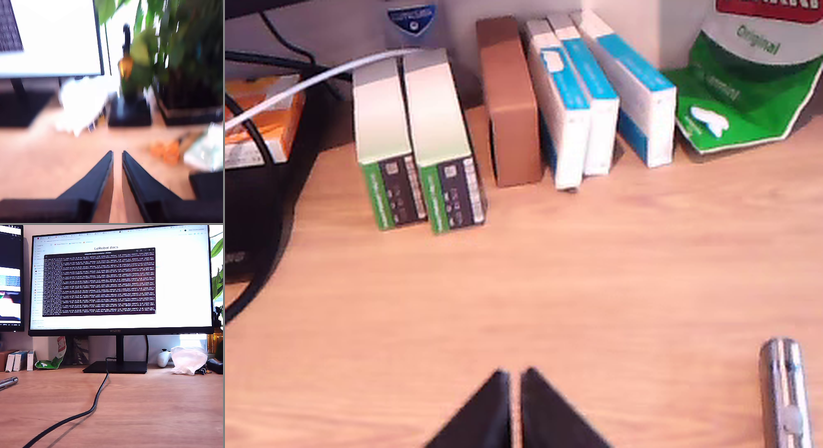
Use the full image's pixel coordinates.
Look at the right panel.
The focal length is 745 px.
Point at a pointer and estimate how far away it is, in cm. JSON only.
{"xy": [792, 443], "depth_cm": 27.6}
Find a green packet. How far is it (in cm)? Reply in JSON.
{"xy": [751, 90], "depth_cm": 49.8}
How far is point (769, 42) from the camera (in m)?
0.495
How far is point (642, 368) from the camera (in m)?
0.337
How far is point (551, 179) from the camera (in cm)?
47.4
